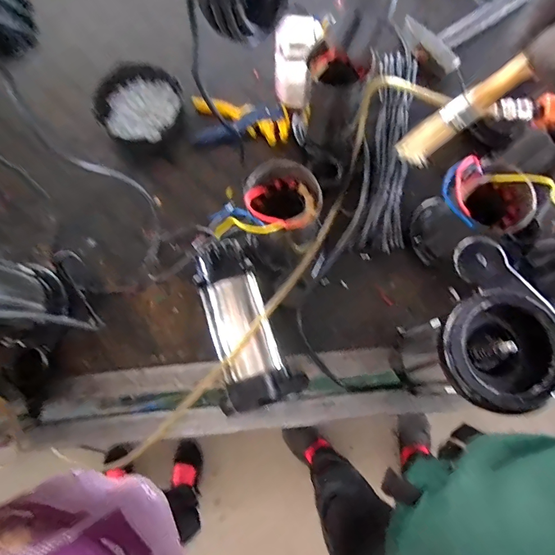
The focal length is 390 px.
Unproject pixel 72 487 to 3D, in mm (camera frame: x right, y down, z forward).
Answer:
(-399, 408, 755)

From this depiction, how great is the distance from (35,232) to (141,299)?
0.223 metres

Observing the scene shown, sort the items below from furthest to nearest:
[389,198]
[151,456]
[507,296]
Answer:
[151,456] > [389,198] > [507,296]

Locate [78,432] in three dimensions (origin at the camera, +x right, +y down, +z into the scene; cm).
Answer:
(-29.0, 22.6, 56.7)

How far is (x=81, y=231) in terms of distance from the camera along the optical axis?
644mm

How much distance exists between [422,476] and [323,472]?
0.685 metres

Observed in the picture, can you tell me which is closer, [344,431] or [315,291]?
[315,291]

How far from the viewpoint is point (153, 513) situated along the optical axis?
772 millimetres

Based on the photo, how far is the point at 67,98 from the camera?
715 millimetres

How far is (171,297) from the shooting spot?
617mm

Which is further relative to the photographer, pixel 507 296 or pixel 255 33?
pixel 507 296

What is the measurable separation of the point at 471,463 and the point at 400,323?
0.285m

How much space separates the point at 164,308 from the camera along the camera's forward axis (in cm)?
61.5

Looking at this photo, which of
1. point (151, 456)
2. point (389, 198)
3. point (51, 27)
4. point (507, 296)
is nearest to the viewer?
point (507, 296)

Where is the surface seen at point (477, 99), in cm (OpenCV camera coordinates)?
(14.4, -12.8, 28.0)

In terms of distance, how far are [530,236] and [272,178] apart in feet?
1.360

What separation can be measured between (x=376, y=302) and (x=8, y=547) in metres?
0.584

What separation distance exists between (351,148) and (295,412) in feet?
1.389

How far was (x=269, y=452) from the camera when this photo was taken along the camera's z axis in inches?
50.46

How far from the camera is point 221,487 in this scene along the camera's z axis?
1237 mm

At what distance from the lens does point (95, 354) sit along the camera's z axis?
0.591m

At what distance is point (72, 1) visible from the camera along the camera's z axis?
710 mm

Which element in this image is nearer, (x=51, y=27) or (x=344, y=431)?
(x=51, y=27)
